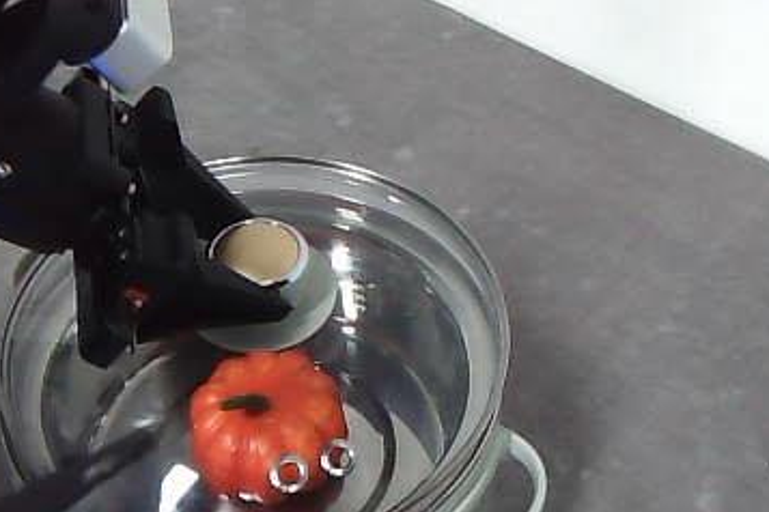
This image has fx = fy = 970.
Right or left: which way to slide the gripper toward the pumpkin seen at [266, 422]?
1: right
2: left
2
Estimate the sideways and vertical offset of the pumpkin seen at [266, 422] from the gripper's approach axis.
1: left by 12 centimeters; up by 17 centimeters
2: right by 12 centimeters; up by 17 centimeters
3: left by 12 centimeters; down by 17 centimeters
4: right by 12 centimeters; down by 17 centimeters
3
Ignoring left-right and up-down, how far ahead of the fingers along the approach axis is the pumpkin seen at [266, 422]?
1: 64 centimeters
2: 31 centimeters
2
